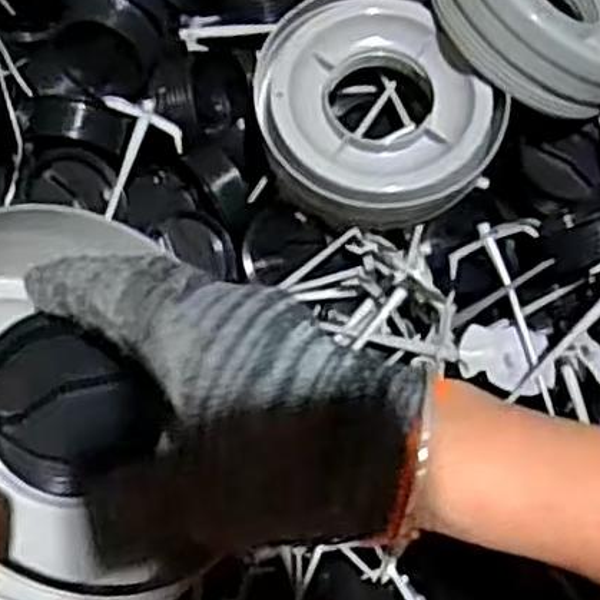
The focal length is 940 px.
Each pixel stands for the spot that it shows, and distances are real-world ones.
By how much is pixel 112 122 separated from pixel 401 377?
40.4 cm

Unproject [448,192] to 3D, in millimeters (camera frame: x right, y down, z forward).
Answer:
(100, -72, 634)

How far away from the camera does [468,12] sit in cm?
60.6

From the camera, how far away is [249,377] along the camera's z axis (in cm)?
29.0

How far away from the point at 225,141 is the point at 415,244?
0.164 meters

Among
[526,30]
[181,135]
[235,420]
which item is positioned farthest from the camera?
[181,135]

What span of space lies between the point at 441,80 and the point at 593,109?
4.32 inches

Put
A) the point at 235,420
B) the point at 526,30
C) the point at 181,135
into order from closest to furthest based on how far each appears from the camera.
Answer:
the point at 235,420, the point at 526,30, the point at 181,135

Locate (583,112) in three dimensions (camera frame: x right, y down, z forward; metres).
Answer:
(0.191, -0.127, 0.636)

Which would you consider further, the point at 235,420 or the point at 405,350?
the point at 405,350

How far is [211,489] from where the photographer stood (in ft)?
0.949

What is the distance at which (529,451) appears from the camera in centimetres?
29.1

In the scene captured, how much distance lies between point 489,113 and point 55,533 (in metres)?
0.400

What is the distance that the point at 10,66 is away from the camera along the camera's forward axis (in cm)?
62.7

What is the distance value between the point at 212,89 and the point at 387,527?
50.0cm

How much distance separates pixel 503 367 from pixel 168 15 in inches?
13.95

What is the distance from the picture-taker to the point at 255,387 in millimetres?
289

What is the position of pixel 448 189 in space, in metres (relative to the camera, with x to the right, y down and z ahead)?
(0.100, -0.074, 0.630)

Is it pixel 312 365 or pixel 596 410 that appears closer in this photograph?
pixel 312 365

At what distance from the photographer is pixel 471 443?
0.290 m

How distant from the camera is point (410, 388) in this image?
0.995ft

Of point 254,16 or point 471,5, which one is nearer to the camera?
point 471,5

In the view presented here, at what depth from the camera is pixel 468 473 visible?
290 millimetres
